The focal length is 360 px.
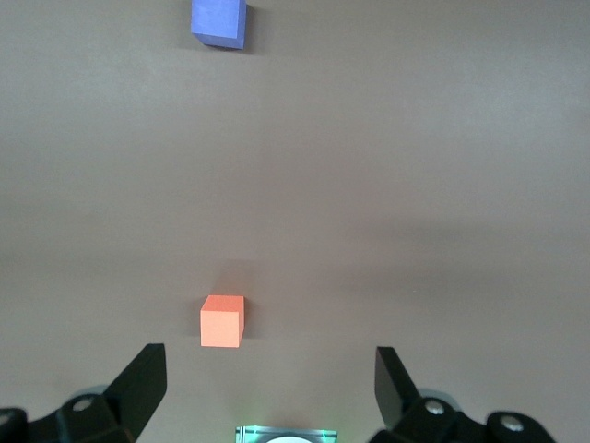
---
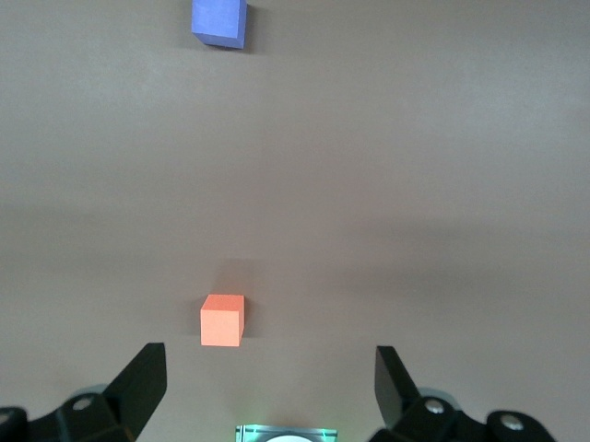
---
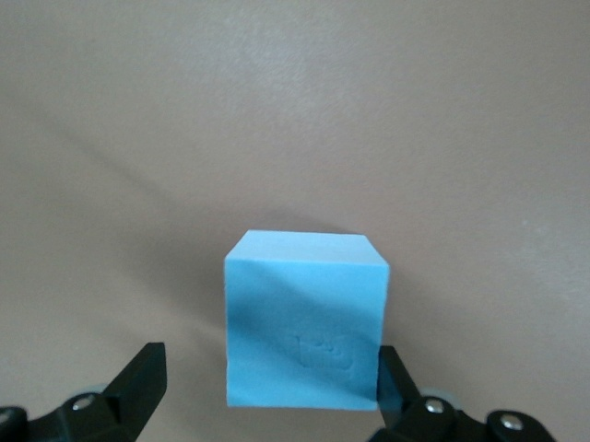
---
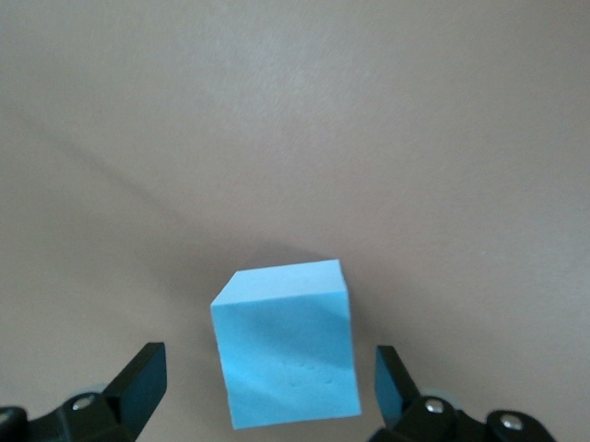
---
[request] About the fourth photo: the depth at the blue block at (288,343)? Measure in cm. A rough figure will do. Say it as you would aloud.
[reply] sixteen centimetres
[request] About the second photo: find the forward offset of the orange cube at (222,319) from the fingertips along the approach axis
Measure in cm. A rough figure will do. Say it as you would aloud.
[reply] thirty-nine centimetres
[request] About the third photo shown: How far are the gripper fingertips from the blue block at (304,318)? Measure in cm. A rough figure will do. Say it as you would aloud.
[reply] four centimetres
